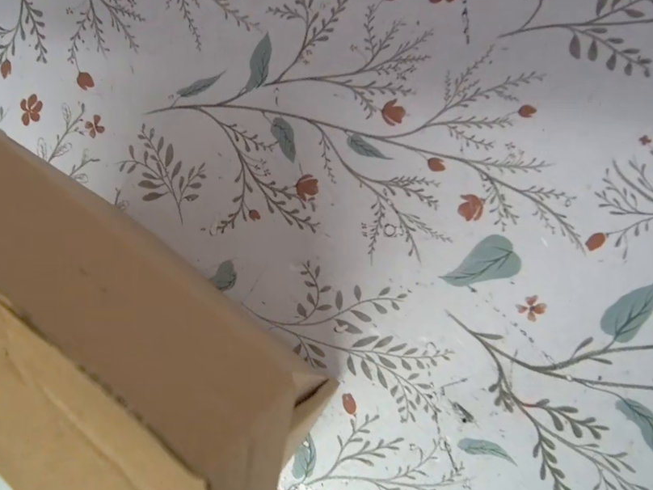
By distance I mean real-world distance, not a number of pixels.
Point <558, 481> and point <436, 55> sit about 19.1 cm from each other.
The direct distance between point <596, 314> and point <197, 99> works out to 21.6 cm.
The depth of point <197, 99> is 28.9 cm.
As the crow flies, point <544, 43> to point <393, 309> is 13.4 cm.
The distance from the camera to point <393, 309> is 27.6 cm.
